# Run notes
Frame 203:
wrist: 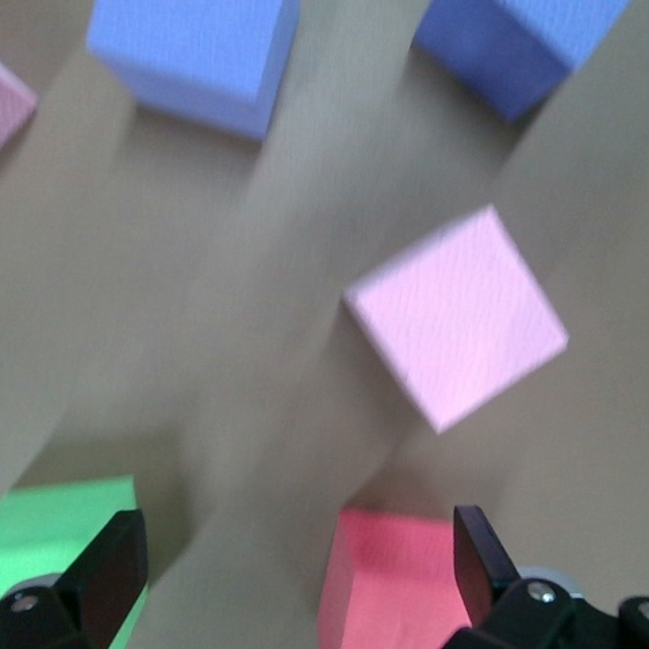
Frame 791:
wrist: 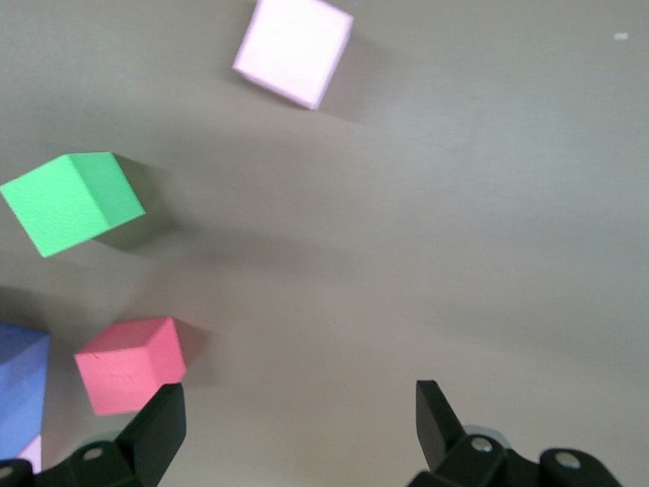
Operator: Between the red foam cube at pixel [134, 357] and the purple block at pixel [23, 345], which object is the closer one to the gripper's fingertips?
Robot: the red foam cube
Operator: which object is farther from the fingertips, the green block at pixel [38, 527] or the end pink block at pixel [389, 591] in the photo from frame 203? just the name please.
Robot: the green block
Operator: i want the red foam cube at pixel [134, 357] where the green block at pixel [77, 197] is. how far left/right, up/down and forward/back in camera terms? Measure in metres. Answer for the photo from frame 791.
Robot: left 0.024 m, up 0.130 m, back 0.037 m
